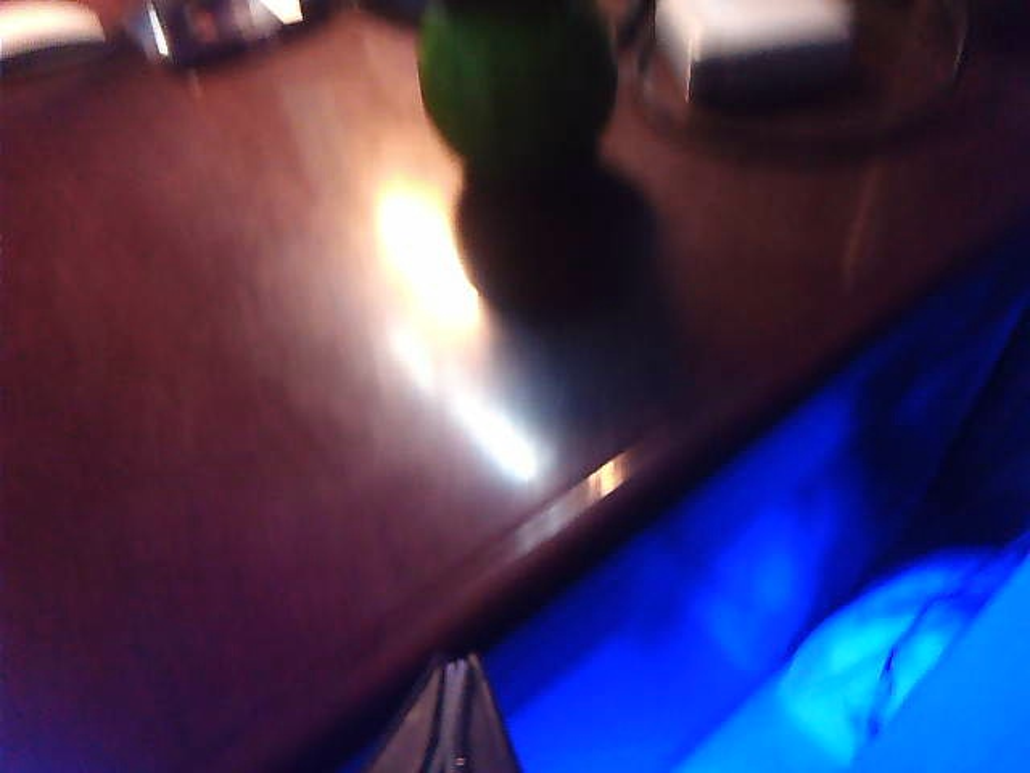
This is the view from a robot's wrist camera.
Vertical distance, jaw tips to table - 0.071m
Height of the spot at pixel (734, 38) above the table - 0.027m
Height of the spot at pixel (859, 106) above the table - 0.000m
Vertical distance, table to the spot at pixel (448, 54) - 0.059m
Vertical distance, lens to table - 0.164m
